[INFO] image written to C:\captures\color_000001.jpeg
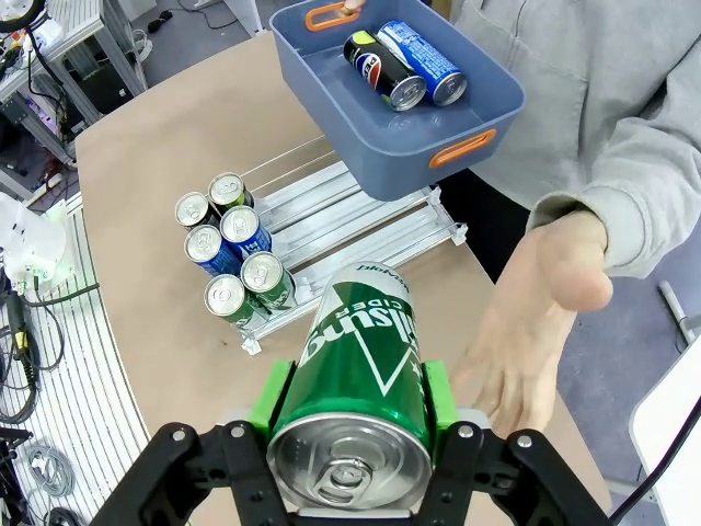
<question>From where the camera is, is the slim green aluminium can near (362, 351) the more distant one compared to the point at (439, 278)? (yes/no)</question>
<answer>no</answer>
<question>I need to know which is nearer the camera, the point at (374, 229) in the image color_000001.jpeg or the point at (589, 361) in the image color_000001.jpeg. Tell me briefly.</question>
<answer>The point at (374, 229) in the image color_000001.jpeg, I think.</answer>
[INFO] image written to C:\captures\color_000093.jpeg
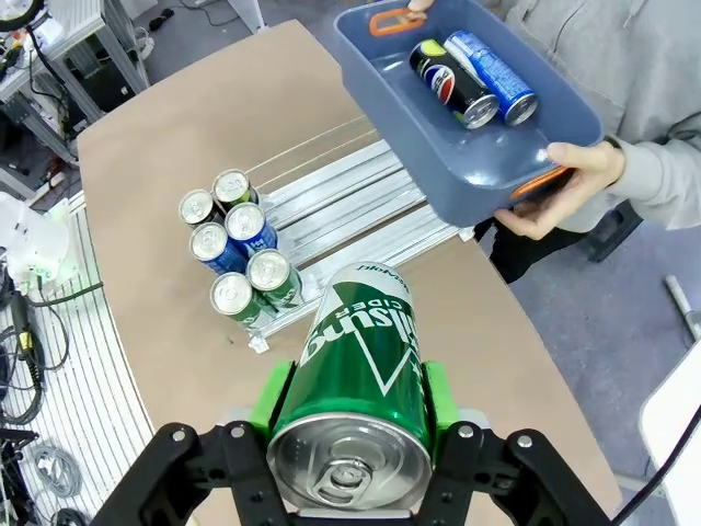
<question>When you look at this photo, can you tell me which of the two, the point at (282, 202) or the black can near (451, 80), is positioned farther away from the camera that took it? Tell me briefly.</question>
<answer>My answer is the point at (282, 202).</answer>
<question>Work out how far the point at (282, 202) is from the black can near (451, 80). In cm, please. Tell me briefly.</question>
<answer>It comes to 35 cm.</answer>
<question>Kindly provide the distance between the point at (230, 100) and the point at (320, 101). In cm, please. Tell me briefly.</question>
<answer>Straight line: 19 cm.</answer>
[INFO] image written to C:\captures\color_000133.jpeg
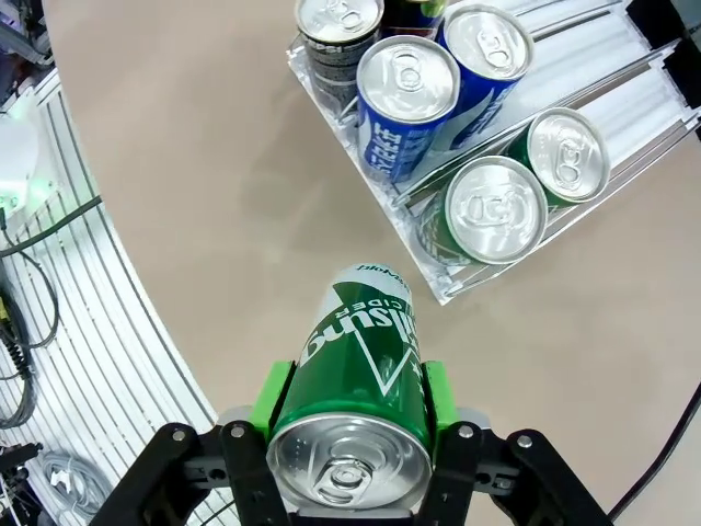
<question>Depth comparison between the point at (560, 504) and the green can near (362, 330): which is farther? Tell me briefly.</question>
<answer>The green can near (362, 330), it's more distant.</answer>
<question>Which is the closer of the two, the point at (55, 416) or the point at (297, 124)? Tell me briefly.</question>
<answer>Closer: the point at (297, 124)</answer>
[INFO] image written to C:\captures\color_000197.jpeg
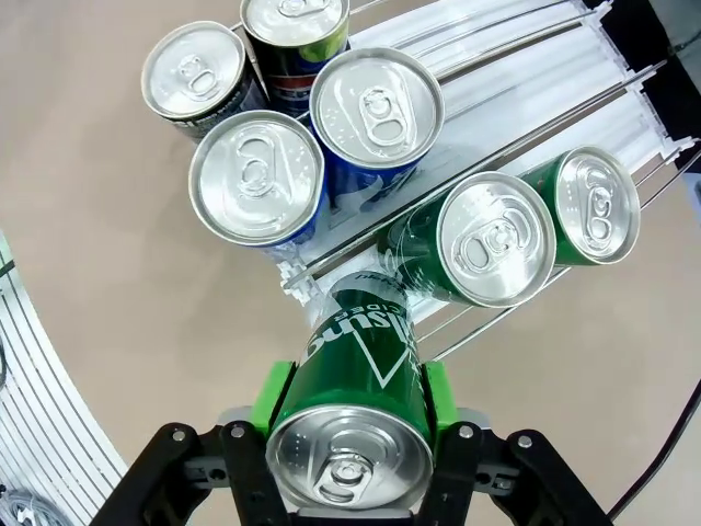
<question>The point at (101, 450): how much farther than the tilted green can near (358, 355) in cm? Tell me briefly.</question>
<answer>Looks like 29 cm.</answer>
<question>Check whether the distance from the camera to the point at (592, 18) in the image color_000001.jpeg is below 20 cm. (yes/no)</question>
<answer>no</answer>
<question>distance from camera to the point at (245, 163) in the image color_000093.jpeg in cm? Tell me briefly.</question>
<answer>I'd estimate 67 cm.</answer>
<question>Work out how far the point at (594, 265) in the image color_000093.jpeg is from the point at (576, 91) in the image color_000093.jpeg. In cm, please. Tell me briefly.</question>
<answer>About 143 cm, straight-line.</answer>
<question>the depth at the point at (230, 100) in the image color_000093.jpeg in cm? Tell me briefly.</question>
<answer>The depth is 72 cm.</answer>
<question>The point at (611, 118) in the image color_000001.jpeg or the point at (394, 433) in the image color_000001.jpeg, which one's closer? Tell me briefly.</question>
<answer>The point at (394, 433) in the image color_000001.jpeg, I think.</answer>
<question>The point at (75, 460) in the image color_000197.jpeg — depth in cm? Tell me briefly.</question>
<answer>41 cm or so.</answer>
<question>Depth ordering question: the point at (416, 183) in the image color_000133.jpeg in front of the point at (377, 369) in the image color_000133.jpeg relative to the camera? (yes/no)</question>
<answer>no</answer>
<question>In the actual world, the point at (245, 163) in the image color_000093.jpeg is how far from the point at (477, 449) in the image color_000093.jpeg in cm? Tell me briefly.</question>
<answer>Straight line: 67 cm.</answer>
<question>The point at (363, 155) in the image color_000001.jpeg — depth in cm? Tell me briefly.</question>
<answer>35 cm, roughly.</answer>
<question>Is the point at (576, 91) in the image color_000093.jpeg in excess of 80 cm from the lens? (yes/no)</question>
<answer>no</answer>
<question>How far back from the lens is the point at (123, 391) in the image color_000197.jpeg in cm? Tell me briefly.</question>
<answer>It's about 28 cm away.</answer>
